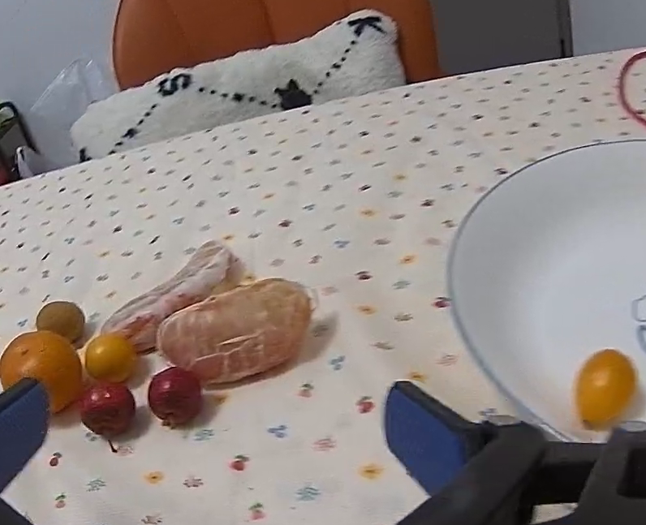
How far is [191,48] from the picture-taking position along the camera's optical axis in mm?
858

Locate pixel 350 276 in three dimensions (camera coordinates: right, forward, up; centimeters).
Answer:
(1.4, 31.6, -0.7)

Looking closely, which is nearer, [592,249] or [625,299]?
[625,299]

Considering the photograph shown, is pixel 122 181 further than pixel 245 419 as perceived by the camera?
Yes

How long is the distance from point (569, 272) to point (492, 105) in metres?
0.219

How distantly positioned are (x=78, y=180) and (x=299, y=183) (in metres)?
0.224

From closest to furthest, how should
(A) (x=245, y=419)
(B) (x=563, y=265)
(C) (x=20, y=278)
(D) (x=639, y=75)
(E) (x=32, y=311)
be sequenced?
(A) (x=245, y=419)
(B) (x=563, y=265)
(E) (x=32, y=311)
(C) (x=20, y=278)
(D) (x=639, y=75)

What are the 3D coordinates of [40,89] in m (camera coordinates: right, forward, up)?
(-0.945, 1.837, 0.593)

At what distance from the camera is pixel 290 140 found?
0.470 m

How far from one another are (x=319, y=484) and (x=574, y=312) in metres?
0.133

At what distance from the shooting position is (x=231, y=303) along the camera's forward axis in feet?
0.875

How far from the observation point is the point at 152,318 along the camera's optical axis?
292 millimetres

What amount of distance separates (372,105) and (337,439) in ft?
1.077

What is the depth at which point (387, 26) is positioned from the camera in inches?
32.06

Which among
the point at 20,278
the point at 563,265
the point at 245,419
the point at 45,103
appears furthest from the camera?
the point at 45,103

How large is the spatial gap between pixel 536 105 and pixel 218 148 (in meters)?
0.257

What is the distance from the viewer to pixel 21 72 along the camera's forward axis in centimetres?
179.9

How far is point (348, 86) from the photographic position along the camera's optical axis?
2.629ft

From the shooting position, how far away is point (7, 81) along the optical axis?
1810 millimetres

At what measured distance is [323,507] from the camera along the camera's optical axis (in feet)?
0.685

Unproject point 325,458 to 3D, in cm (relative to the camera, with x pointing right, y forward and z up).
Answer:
(0.2, 22.8, -7.6)

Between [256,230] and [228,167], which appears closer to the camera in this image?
[256,230]

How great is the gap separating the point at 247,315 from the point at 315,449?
68mm
